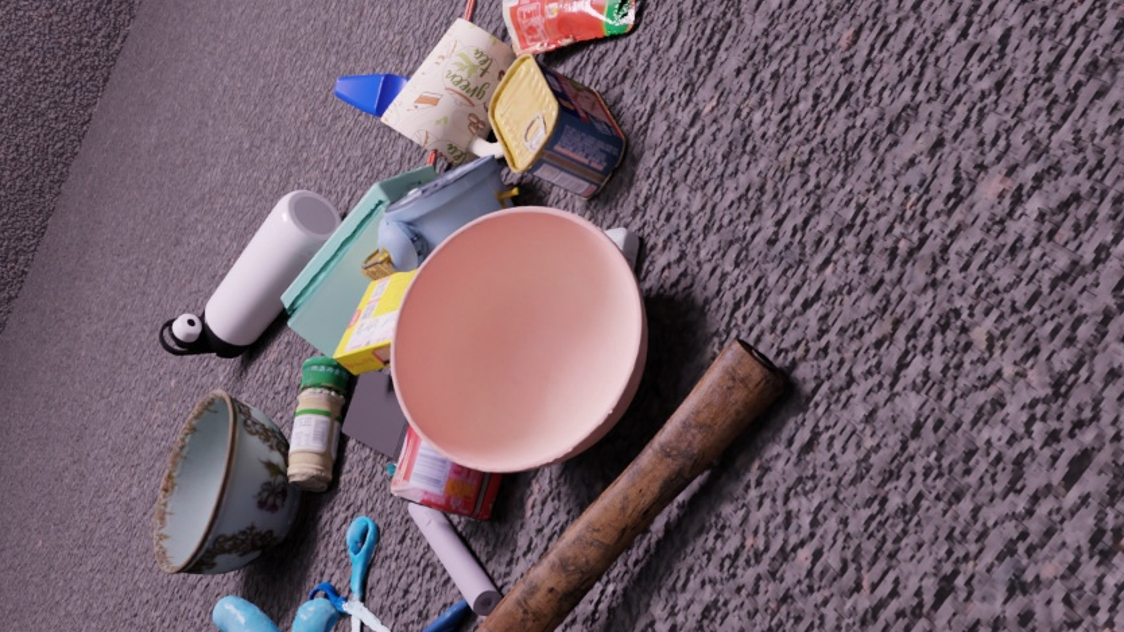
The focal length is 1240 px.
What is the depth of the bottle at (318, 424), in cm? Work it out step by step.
Edge pixels: (329, 357), (305, 490)
Actual size across the line of sight ≈ 11.3 cm
Apparent size = √((329 - 305)² + (490 - 357)²) = 135 px
Depth = focal length × actual size / apparent size = 1240 × 11.3 / 135 = 103.8 cm
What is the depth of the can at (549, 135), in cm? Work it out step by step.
Edge pixels: (493, 94), (618, 167)
Actual size across the line of sight ≈ 9.5 cm
Apparent size = √((618 - 493)² + (167 - 94)²) = 145 px
Depth = focal length × actual size / apparent size = 1240 × 9.5 / 145 = 81.2 cm
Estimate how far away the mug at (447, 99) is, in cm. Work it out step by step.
Edge pixels: (500, 39), (419, 146)
Actual size across the line of sight ≈ 10.2 cm
Apparent size = √((500 - 419)² + (146 - 39)²) = 134 px
Depth = focal length × actual size / apparent size = 1240 × 10.2 / 134 = 94.4 cm
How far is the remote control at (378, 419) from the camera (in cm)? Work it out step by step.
Edge pixels: (385, 369), (385, 456)
Actual size across the line of sight ≈ 6.7 cm
Apparent size = 456 - 369 = 87 px
Depth = focal length × actual size / apparent size = 1240 × 6.7 / 87 = 95.5 cm
